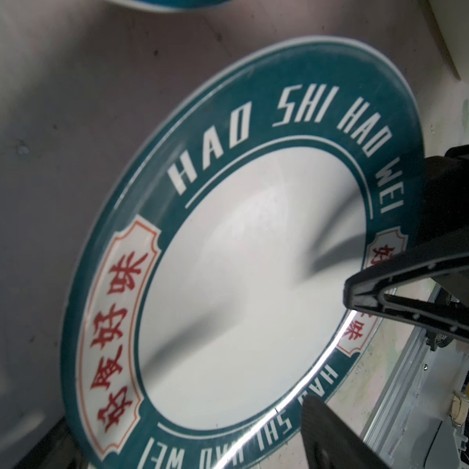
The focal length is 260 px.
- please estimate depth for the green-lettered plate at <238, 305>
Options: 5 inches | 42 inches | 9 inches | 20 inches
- 5 inches
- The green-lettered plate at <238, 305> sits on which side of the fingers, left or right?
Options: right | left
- right
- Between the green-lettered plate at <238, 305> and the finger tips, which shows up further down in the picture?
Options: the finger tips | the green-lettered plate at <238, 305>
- the finger tips
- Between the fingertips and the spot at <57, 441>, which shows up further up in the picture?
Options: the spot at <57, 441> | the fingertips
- the fingertips
